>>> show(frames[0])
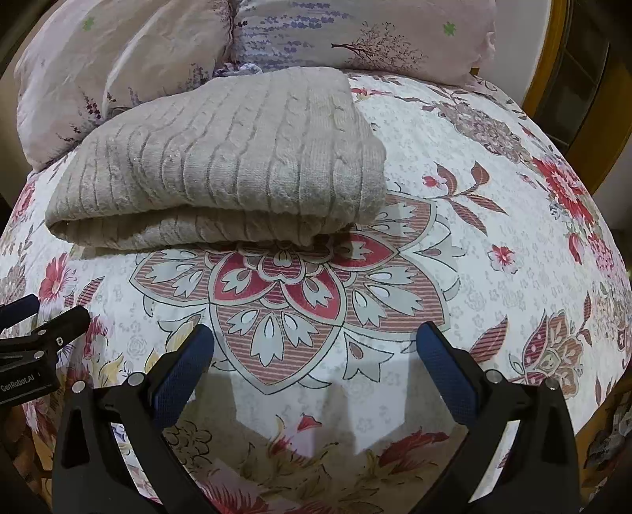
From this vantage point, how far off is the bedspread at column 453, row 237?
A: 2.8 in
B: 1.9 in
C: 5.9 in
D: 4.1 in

C

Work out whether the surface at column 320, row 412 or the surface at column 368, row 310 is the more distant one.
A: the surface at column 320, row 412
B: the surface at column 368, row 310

B

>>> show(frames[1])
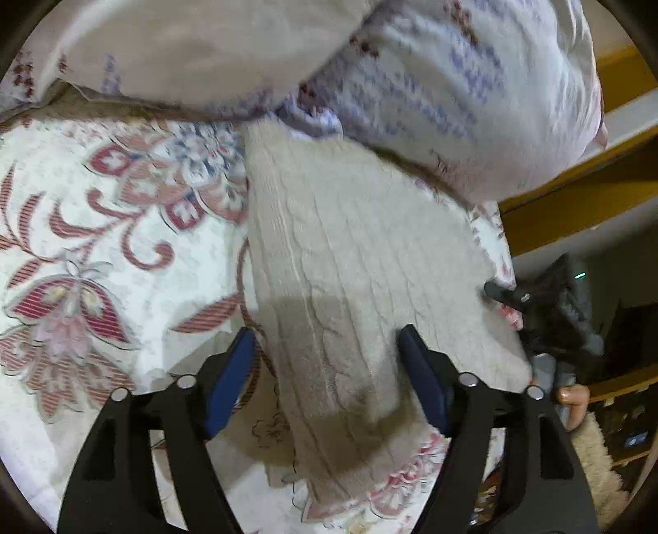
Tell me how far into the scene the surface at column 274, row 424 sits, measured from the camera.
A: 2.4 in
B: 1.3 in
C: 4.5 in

C

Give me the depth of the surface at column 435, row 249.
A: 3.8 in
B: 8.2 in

B

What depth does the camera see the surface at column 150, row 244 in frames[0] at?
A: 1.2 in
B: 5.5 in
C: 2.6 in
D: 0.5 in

B

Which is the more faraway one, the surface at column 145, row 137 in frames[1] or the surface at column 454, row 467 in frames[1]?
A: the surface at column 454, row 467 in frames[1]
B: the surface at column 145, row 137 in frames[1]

B

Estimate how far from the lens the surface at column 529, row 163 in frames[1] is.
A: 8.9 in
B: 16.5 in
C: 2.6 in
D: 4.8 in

A

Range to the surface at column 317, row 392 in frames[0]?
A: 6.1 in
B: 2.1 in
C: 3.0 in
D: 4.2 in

D

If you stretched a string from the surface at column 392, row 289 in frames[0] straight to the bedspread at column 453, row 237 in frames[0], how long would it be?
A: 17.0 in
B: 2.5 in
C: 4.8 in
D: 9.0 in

B

